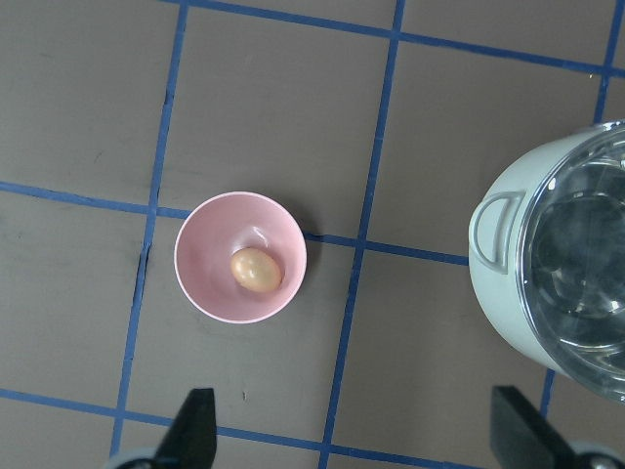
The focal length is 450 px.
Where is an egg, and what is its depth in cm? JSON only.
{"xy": [258, 270], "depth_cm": 47.8}
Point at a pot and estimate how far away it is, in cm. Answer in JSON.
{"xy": [497, 283], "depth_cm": 42.1}
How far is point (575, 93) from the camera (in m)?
0.509
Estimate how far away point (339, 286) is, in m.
0.516
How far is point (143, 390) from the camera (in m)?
0.520
